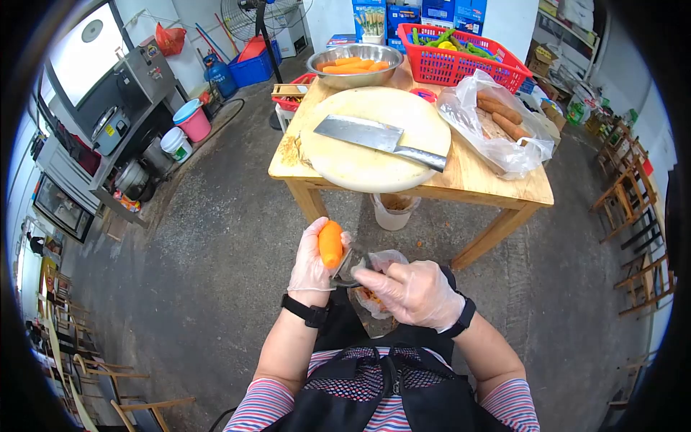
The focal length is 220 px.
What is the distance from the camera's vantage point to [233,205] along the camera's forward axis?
1.336 meters

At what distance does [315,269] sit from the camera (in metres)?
0.327

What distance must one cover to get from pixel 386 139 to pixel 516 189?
0.356 meters

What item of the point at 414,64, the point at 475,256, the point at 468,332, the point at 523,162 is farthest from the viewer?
the point at 475,256

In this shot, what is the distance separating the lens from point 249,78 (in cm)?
193.3

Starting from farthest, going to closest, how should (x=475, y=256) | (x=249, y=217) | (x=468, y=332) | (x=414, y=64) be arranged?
(x=249, y=217) → (x=475, y=256) → (x=414, y=64) → (x=468, y=332)

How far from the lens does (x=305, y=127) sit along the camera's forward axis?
0.523m

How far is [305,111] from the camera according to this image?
24.34 inches

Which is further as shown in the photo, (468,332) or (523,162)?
(523,162)

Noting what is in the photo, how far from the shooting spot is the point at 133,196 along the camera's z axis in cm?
102.5

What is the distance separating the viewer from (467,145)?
0.491 metres

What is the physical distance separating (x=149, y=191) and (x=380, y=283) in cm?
185.6

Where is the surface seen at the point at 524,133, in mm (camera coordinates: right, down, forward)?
(529, -259, 459)

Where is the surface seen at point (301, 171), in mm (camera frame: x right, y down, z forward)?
(-103, -114, 504)

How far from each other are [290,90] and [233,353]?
1.436 metres

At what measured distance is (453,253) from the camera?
45.32 inches

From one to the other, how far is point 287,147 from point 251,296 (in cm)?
87.4

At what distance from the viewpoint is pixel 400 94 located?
0.555m

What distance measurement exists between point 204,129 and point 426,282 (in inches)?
82.89

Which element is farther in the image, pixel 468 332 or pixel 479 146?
pixel 479 146

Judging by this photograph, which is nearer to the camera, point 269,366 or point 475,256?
point 269,366

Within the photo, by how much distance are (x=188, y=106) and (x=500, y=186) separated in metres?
2.169

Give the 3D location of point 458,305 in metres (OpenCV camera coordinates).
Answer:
(0.161, 0.122, 0.271)
